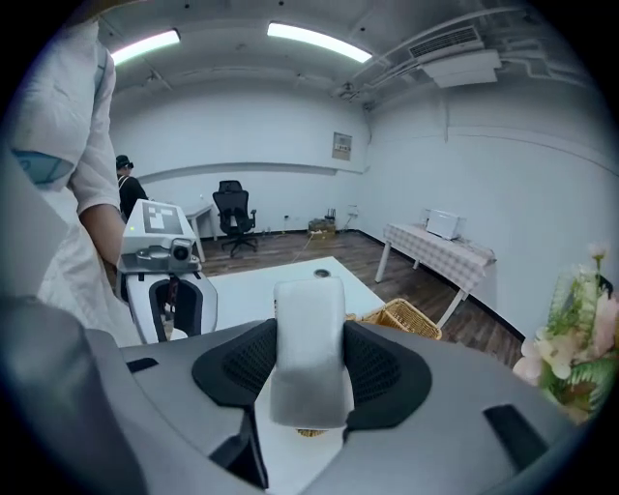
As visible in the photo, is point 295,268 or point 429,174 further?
point 429,174

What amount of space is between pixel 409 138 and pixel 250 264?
3.14 meters

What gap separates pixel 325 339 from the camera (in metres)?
0.08

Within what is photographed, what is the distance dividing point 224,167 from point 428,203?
324.6 cm

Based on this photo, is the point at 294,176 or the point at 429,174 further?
the point at 294,176

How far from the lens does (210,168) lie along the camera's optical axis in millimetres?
1986

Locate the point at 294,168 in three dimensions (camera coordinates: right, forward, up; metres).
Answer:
(-0.267, 2.444, 1.448)

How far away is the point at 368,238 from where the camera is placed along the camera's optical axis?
3.04 meters

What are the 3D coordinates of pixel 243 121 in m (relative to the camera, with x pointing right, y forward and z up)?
(-1.062, 1.792, 2.052)

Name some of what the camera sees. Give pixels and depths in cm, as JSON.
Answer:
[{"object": "pack", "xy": [310, 338], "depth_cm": 8.1}]

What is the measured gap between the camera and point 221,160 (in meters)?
1.97

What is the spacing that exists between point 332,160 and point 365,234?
1699 mm

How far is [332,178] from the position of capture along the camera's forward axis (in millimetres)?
2733

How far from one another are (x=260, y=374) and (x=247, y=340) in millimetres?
32

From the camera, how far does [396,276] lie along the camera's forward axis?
1.78 metres

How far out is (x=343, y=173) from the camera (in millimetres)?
2752

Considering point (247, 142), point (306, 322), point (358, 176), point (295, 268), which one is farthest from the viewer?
point (358, 176)

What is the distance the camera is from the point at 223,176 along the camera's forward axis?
6.946 feet
